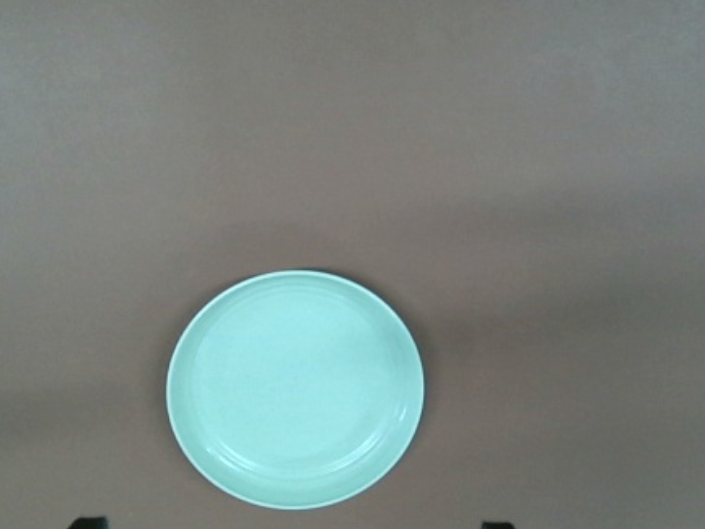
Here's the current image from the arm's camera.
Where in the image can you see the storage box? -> I can't find the storage box in this picture.
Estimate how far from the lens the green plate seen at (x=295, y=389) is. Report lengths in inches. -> The green plate seen at (x=295, y=389) sits 19.7 inches from the camera.
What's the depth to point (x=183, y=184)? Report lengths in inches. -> The camera is separated from point (x=183, y=184) by 18.3 inches.
